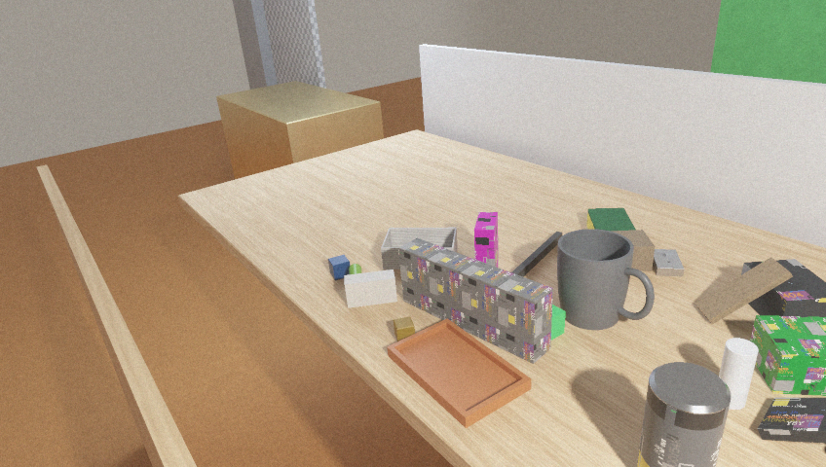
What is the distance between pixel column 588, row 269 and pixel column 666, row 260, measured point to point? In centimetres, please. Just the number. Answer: 25.1
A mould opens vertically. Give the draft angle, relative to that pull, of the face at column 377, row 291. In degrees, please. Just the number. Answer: 0
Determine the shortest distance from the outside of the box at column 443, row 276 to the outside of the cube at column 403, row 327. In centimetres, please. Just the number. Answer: 4.6
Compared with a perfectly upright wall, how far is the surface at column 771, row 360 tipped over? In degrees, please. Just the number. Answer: 0
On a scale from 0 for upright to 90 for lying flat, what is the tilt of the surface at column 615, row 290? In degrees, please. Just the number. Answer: 3
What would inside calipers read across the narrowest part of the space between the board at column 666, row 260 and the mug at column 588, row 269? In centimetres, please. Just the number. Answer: 11.6
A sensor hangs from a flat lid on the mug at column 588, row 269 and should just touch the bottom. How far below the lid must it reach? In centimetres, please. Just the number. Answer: 11.0
